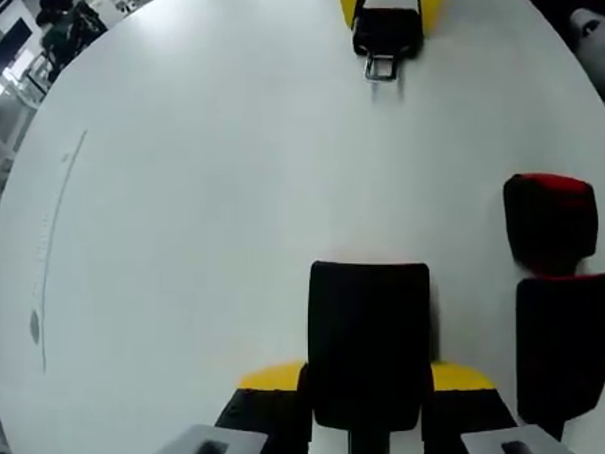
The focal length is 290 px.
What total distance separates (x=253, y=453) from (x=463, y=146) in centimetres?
17.6

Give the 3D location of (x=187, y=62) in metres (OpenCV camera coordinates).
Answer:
(-0.130, -0.166, 0.248)

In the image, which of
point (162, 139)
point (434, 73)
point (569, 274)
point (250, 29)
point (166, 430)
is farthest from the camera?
point (250, 29)

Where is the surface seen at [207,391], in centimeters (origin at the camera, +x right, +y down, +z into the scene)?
(-6.0, 9.4, 14.2)

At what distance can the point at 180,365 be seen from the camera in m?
0.15

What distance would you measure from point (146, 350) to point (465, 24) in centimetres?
36.2

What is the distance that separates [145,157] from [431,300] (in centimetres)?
23.7

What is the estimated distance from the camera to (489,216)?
13.0cm

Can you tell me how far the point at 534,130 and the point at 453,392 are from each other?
17.2 cm

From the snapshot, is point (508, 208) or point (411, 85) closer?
point (508, 208)

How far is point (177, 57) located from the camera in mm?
260

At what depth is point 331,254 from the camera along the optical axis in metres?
0.15

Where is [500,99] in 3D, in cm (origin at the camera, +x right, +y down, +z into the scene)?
(13.2, -9.1, 14.9)

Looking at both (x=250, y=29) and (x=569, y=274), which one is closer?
(x=569, y=274)

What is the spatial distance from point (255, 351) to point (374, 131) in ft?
0.47

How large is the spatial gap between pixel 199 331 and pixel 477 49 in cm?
28.6

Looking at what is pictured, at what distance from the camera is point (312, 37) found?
0.689 ft

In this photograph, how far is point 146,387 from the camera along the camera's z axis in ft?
0.50

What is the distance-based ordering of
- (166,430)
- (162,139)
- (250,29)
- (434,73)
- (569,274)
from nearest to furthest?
(569,274) < (166,430) < (434,73) < (162,139) < (250,29)

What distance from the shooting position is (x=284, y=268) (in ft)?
0.50

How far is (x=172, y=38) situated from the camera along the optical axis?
28.7cm

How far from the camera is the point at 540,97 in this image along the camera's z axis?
0.14m
